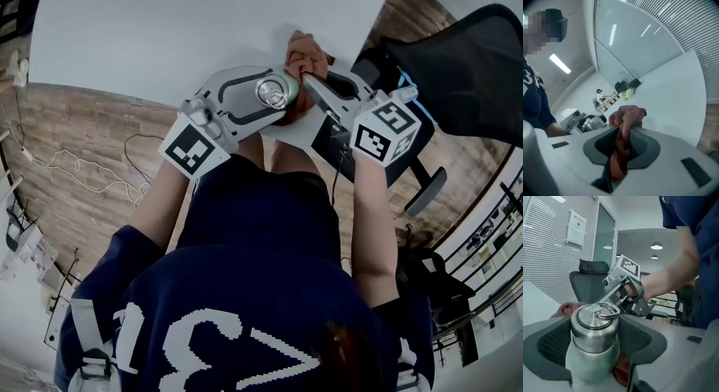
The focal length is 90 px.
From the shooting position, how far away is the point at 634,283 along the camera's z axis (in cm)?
20.1

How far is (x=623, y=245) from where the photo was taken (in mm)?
3309

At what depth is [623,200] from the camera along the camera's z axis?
180.0 cm

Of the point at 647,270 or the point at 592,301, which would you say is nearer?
the point at 592,301

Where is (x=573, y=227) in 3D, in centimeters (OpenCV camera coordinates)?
(-57.2, -87.7, 78.0)

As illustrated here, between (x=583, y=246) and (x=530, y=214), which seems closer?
(x=530, y=214)

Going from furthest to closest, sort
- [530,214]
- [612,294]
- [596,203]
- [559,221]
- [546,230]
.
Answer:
[596,203] > [559,221] > [546,230] > [530,214] > [612,294]

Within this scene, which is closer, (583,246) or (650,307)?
(650,307)

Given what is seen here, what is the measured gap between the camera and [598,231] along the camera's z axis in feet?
4.369

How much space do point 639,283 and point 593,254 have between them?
4.514 feet

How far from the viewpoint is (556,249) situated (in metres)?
0.687

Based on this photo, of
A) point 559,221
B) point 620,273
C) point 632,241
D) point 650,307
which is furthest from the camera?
point 632,241

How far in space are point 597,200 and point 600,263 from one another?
145.3 centimetres

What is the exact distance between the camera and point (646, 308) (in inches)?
9.03

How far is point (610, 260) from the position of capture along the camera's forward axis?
2132 mm

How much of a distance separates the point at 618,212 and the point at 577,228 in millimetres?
1934

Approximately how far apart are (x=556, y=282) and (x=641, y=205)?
300.0cm

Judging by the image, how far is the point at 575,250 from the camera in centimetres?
96.0

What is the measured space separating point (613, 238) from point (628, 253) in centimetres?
152.4

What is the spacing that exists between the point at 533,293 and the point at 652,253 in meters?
3.716

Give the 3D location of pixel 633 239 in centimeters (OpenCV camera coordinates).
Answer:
(64.7, -216.1, 314.1)

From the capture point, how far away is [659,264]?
3.245 m

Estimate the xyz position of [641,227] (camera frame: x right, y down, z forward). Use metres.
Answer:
(0.677, -1.760, 1.968)
